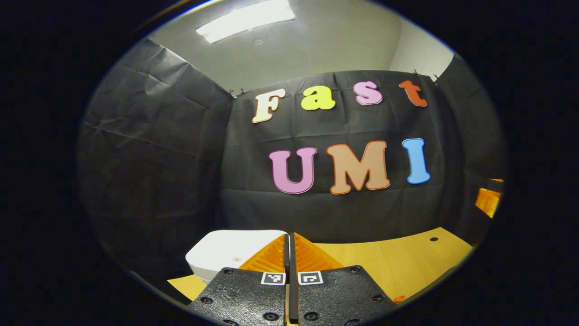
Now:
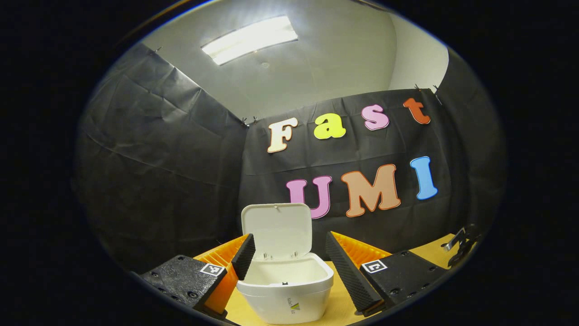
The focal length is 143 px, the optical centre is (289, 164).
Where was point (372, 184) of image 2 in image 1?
[359, 159]
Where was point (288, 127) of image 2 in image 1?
[275, 97]
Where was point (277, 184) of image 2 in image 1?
[261, 155]
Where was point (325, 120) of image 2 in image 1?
[314, 92]
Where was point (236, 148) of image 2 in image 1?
[220, 119]
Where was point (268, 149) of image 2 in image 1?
[253, 119]
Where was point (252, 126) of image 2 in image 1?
[239, 97]
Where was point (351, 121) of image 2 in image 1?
[341, 94]
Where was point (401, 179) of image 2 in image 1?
[392, 159]
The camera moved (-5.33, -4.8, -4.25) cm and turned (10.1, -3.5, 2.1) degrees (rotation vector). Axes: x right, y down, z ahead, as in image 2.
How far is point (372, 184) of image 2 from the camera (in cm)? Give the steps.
In image 1: (359, 159)
Lens distortion: too large to triangulate
Depth ≈ 71.1 cm
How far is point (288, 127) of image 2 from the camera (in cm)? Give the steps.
In image 1: (275, 97)
Lens distortion: too large to triangulate
Depth ≈ 111.7 cm
